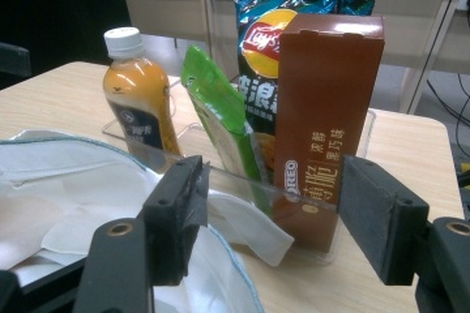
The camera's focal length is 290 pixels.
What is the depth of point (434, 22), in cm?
124.0
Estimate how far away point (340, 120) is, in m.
0.168
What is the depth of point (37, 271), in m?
0.243
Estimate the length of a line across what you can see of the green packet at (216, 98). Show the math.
Real size: about 12.8 cm
Endpoints: (191, 46), (256, 181)
Apparent size = sqrt((256 - 191)^2 + (181 - 46)^2) = 150 px
